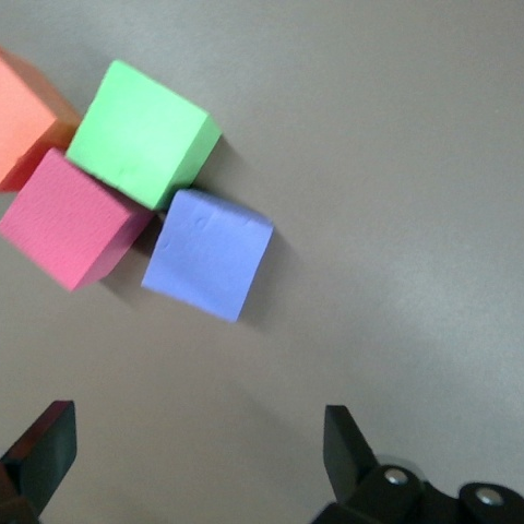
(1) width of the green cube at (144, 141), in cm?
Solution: 7.4
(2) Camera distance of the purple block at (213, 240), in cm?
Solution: 24.1
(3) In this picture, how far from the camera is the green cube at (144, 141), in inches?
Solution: 9.2
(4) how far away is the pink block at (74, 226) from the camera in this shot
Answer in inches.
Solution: 9.7
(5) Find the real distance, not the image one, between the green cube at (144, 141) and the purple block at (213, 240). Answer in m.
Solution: 0.067
